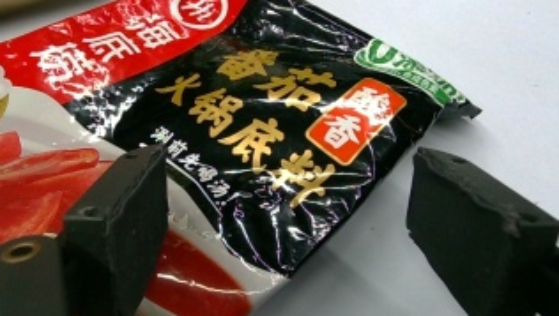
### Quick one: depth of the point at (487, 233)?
0.07 metres.

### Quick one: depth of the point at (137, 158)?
0.08 metres.

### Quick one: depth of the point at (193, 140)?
0.13 metres.

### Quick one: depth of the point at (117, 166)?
0.08 metres.

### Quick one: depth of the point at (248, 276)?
0.10 metres.

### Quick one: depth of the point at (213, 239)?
0.10 metres.

